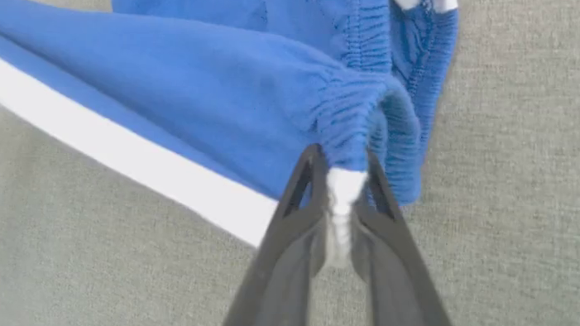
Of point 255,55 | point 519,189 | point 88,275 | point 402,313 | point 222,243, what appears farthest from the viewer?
point 88,275

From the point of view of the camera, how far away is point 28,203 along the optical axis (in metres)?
0.36

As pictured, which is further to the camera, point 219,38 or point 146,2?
point 146,2

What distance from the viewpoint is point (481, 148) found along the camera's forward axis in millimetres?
161

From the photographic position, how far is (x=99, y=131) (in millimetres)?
150

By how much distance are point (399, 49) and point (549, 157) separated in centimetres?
7.2

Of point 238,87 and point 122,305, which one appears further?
point 122,305

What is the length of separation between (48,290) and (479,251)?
316 millimetres

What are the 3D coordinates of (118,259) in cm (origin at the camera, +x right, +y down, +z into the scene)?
(-11.1, 6.2, 28.3)

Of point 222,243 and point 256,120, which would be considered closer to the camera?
point 256,120

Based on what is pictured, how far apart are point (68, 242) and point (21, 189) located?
0.299ft

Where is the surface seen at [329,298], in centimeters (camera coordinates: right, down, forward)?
(1.9, 6.1, 19.3)

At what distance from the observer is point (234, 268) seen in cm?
22.6

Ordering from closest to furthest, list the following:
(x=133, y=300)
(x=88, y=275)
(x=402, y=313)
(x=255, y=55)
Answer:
(x=402, y=313)
(x=255, y=55)
(x=133, y=300)
(x=88, y=275)

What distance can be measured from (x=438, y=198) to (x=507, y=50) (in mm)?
68

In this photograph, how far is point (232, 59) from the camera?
13.7cm

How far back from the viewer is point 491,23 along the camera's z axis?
0.17 m

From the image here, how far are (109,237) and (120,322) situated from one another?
0.05 metres

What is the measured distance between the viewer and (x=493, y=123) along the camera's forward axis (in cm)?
15.9

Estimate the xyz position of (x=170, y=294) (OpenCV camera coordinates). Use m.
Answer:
(-0.069, 0.076, 0.254)

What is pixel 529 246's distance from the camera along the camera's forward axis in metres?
0.15

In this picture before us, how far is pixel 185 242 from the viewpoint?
24.8cm

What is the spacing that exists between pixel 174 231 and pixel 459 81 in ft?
0.59
